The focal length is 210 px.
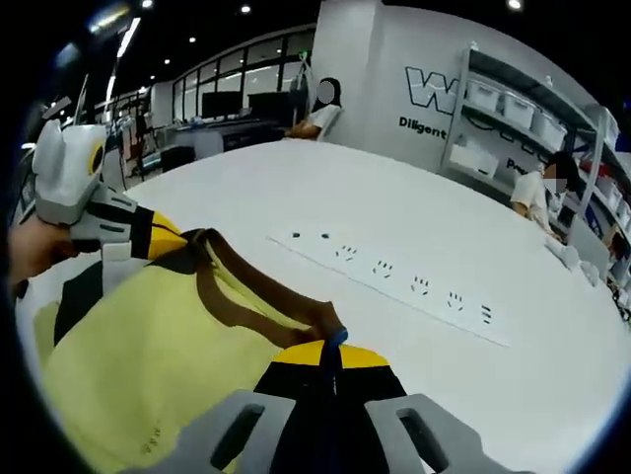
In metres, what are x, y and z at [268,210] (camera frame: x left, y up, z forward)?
(0.082, 0.051, 0.280)

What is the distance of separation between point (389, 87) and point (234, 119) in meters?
1.77

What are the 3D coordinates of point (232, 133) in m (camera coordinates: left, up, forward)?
(0.861, 1.027, 1.541)

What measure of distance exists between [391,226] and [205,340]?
0.855ft

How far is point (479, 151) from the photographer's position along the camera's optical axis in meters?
1.32

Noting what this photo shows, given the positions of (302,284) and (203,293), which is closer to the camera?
(203,293)

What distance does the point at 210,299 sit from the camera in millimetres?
143

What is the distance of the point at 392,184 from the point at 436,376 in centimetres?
41.1

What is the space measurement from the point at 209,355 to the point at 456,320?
0.21 meters

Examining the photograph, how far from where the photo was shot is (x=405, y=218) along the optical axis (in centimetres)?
31.1

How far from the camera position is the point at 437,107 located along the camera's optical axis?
1.58 meters

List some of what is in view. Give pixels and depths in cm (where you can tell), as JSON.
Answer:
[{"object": "garment", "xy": [148, 355]}, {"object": "white power strip", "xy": [400, 287], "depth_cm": 19.1}]

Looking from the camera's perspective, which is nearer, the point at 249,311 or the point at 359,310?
the point at 249,311

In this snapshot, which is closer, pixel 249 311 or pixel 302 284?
pixel 249 311

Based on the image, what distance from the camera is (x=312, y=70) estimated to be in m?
1.66

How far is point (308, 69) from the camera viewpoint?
63.91 inches

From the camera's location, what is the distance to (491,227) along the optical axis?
34.8 centimetres

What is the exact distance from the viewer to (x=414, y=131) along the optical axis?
1.85m
